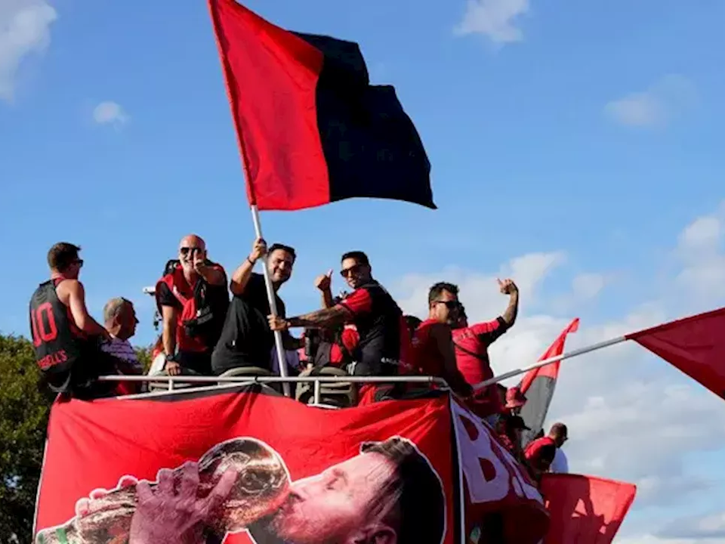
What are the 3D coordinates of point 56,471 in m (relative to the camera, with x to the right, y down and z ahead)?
(-2.49, 1.63, 11.74)

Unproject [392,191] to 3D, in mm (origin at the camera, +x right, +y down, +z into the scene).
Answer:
(271, -730, 12998)

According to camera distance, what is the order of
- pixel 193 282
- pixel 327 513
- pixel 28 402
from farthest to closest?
1. pixel 28 402
2. pixel 193 282
3. pixel 327 513

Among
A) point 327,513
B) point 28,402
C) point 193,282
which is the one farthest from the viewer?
point 28,402

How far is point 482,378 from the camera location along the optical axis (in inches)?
548

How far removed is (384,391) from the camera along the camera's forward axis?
11.3m

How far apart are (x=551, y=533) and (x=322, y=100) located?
509 cm

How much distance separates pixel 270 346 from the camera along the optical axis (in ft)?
39.6

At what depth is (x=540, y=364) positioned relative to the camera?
1191 cm

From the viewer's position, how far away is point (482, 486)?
1157cm

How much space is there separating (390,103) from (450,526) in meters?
4.36

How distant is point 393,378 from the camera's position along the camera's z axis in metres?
10.9

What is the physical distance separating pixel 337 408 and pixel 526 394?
6.78 m

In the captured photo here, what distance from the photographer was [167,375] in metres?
11.9

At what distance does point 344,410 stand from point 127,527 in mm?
1925

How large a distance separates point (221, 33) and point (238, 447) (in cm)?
384

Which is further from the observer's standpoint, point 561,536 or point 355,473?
point 561,536

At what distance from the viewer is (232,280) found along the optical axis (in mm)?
11807

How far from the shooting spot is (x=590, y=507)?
14.9 m

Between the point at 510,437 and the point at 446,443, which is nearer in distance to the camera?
the point at 446,443

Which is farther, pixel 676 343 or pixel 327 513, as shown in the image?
pixel 676 343

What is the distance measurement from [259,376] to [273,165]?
203cm

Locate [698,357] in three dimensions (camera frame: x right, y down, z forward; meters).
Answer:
(3.05, 0.78, 12.94)
